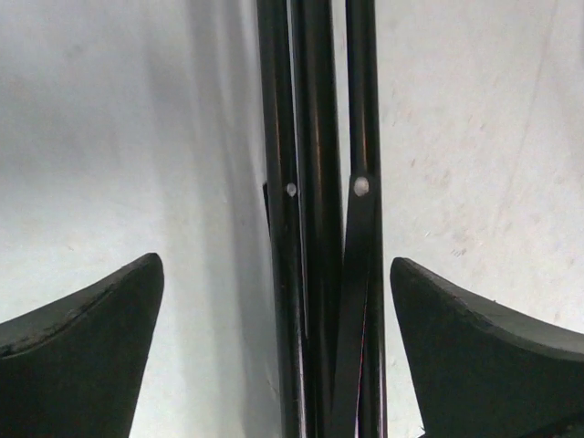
depth from camera for point (x=456, y=360)
Use meters.
=> around 0.097m
Estimate, in the real 3D scene, the distance from point (x=103, y=214) to point (x=456, y=360). Use meters.
=> around 0.159m
Give me the range from the camera to point (x=154, y=342). Use meters.
=> around 0.188m
What's the z-distance of point (x=481, y=395) from the camera? Use meters.
=> around 0.085m
Distance of point (x=103, y=214) from the lens? Use meters.
=> around 0.182m
From this vantage point, how far off is point (x=399, y=314)? Use meters.
=> around 0.141m
So how far away from us is point (x=289, y=215) in this picture? Use meters.
=> around 0.165m
Point (x=289, y=215) is how far from point (x=481, y=395)? Use meters.
=> around 0.098m
